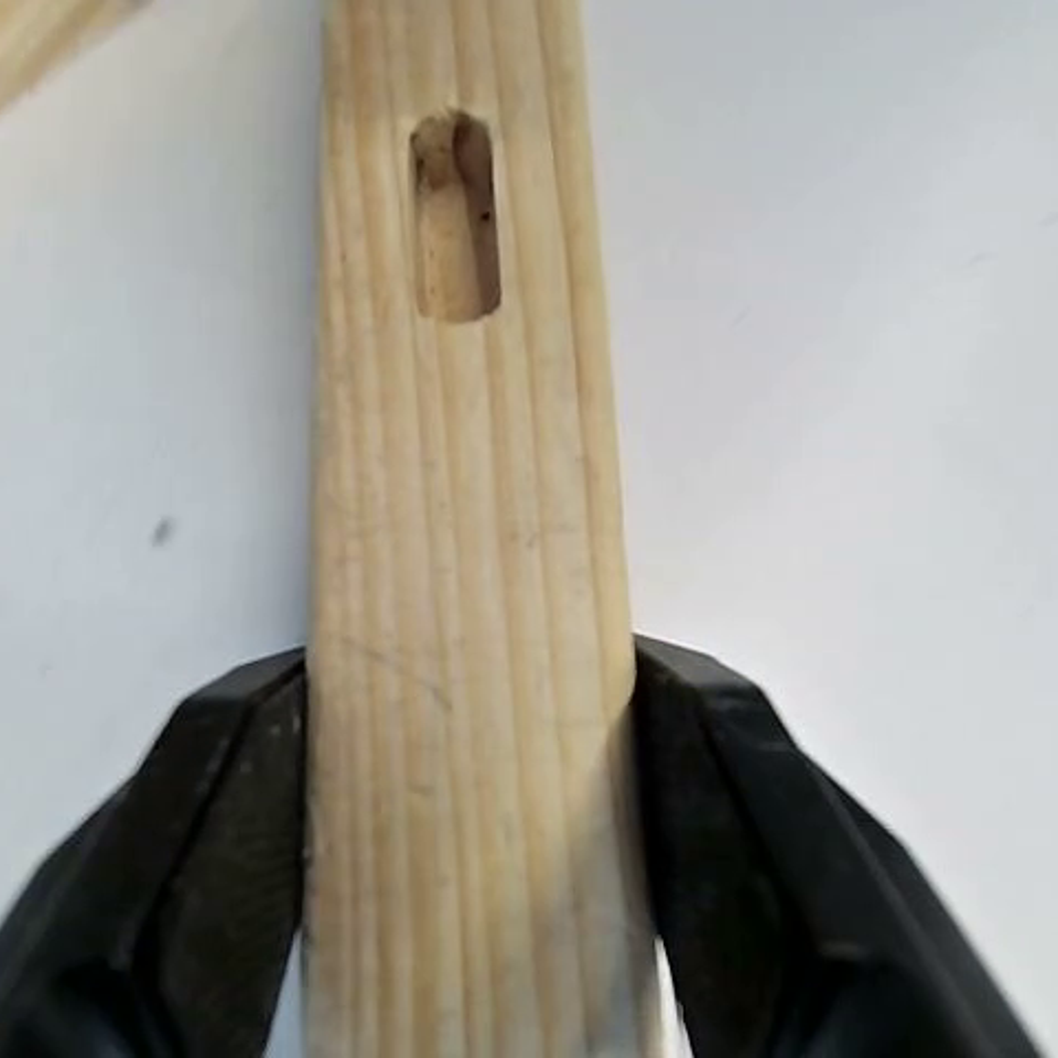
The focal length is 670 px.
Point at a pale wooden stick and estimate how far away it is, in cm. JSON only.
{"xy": [477, 909], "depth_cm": 7.7}
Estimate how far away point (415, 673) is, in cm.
8.2
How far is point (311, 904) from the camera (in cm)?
7.8
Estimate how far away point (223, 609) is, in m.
0.106
